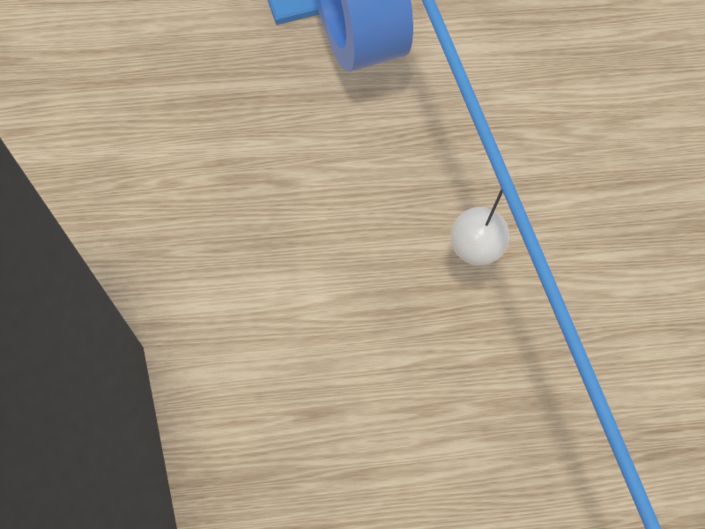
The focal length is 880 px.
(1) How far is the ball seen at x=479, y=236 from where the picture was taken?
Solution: Looks like 62.4 centimeters.
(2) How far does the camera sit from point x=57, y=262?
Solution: Depth: 43.3 centimeters.
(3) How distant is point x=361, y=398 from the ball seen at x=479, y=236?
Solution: 15.8 centimeters
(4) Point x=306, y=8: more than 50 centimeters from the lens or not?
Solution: yes
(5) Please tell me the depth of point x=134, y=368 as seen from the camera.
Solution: About 60.9 centimeters from the camera.
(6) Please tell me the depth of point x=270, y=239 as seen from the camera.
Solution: Somewhere near 72.2 centimeters.
